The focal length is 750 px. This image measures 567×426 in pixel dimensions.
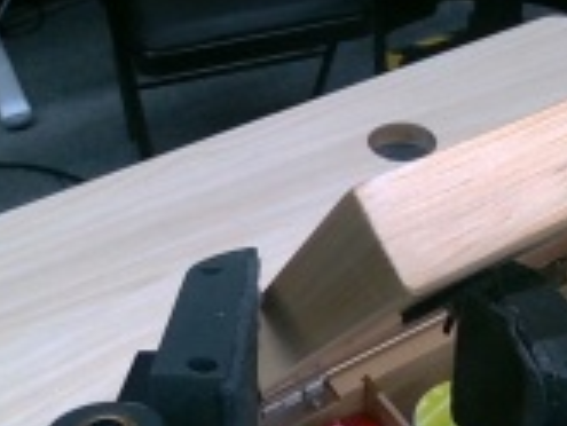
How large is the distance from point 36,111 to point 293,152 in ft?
4.730

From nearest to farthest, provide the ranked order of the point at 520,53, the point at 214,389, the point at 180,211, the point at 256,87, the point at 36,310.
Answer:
the point at 214,389
the point at 36,310
the point at 180,211
the point at 520,53
the point at 256,87

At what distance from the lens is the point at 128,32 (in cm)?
118.8

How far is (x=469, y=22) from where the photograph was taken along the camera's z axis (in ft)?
5.721

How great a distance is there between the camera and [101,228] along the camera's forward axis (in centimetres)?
49.0

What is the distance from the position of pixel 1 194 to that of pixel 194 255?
124.4 cm

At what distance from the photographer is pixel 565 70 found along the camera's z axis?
24.23 inches

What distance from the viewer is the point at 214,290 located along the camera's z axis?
0.093 metres

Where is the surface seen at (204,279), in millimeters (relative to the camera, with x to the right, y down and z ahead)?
(-10, 9, 96)

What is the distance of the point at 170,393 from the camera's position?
7.3cm

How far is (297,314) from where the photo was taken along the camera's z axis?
109 mm

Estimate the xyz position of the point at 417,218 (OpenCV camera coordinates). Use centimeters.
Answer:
(1.5, 0.1, 8.3)

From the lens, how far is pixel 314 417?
11.11 inches

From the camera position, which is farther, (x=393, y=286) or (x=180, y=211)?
(x=180, y=211)

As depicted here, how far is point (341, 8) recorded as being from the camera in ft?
3.997

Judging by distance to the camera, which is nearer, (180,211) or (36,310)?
(36,310)

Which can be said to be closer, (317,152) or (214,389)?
(214,389)

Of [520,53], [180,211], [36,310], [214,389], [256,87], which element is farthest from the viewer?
[256,87]

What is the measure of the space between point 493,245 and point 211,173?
45.7 cm

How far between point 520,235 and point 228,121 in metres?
1.651

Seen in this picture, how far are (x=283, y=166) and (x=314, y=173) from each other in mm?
23

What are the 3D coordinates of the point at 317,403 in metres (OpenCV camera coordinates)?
(0.013, 0.074, 0.285)

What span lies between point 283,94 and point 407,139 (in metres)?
1.256
